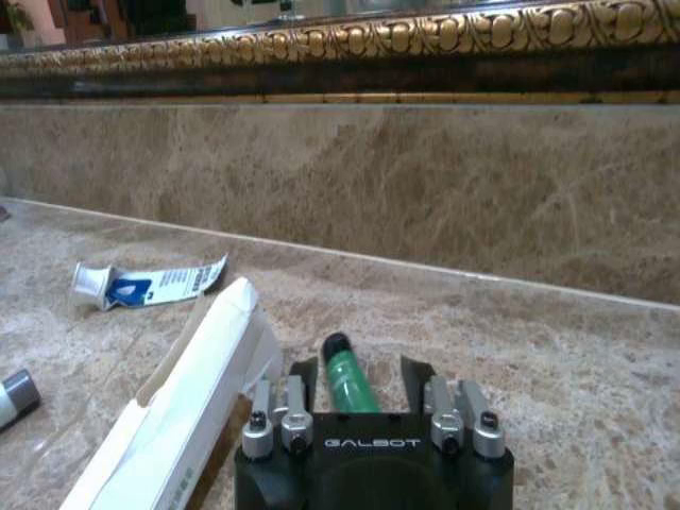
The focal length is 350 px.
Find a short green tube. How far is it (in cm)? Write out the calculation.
Location: (347, 380)
Edges: (328, 386), (362, 370)
Apparent span = √((362 - 328)² + (386 - 370)²) = 38 px
Real span ≈ 2.5 cm
Distance = focal length · real span / apparent span = 350 · 2.5 / 38 = 23.0 cm
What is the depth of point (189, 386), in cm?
20.0
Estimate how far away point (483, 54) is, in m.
0.27
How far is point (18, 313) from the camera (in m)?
0.36
